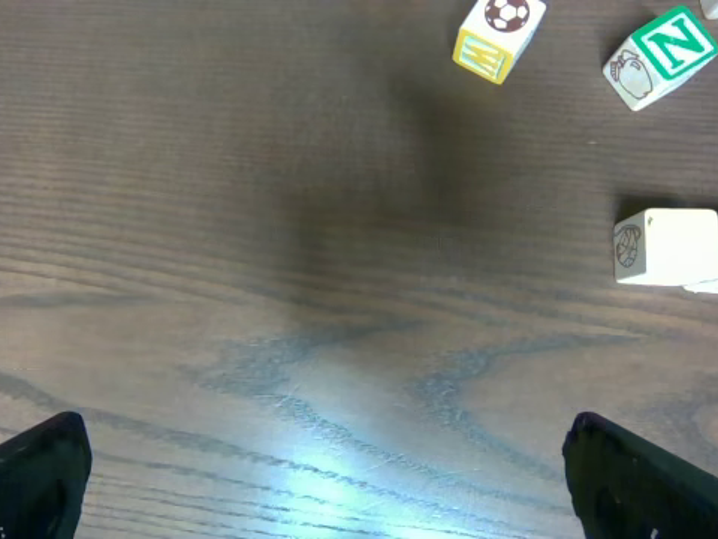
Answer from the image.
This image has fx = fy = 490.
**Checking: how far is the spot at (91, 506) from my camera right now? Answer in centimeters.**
24.1cm

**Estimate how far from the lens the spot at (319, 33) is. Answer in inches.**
10.8in

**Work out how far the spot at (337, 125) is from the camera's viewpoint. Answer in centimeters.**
26.5cm

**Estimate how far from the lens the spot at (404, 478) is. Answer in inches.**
9.3in

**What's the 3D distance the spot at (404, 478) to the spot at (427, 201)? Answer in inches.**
5.5in

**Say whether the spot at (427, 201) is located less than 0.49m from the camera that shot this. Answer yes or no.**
Yes

